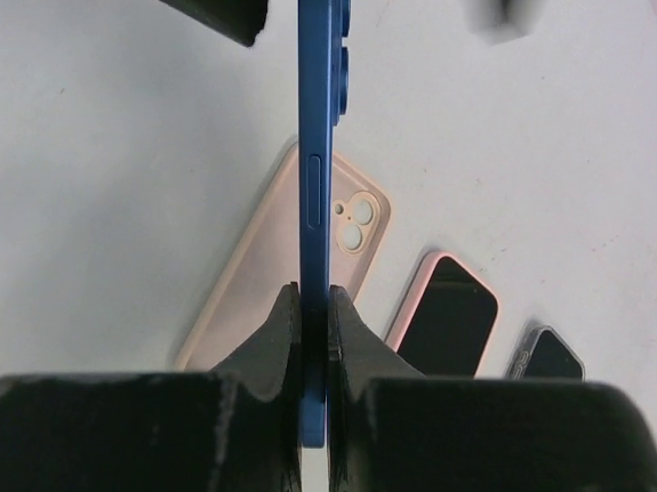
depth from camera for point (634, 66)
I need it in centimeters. 46.7 centimeters
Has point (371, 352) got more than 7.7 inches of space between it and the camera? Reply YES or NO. NO
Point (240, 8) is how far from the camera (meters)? 0.099 meters
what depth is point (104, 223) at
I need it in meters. 0.197 meters
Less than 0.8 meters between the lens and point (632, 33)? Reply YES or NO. YES
